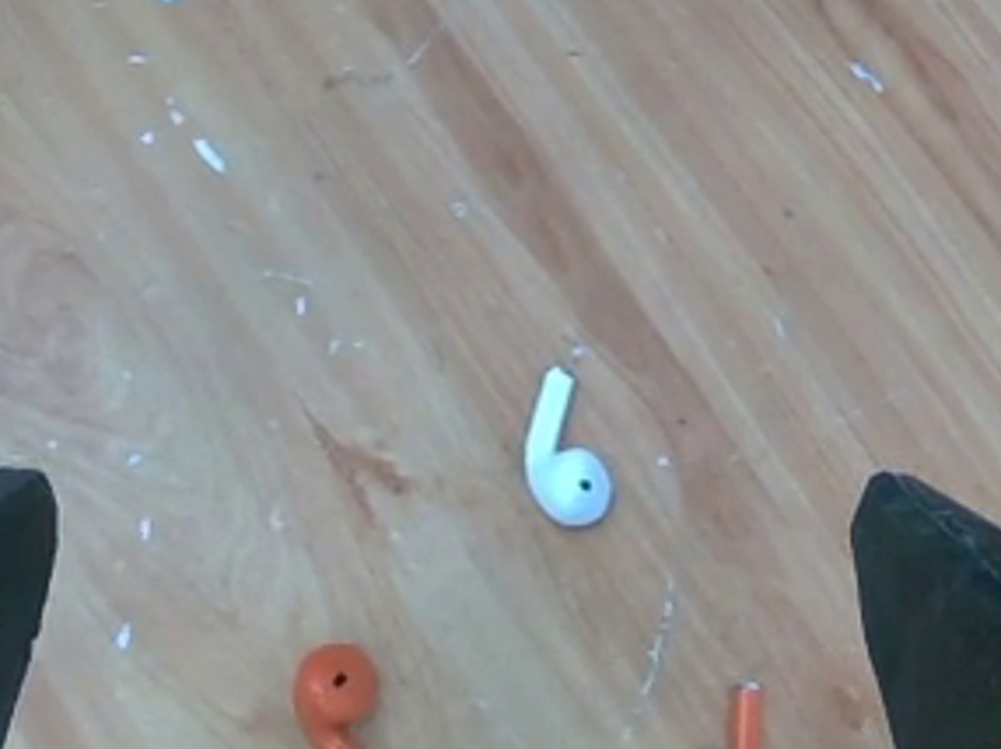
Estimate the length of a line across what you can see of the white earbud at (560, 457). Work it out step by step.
True size ≈ 2.8 cm
Edges: (539, 400), (587, 527)
Size in the image = √((587 − 539)² + (527 − 400)²) = 136 px
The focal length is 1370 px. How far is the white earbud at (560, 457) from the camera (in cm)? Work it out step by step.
Depth = focal length × true size ÷ size in the image = 1370 × 2.8 ÷ 136 = 28.2 cm
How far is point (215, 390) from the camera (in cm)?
27.8
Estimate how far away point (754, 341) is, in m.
0.299
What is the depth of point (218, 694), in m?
0.263
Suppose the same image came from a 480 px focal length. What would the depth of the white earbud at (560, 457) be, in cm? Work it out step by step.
Depth = focal length × true size ÷ size in the image = 480 × 2.8 ÷ 136 = 9.9 cm
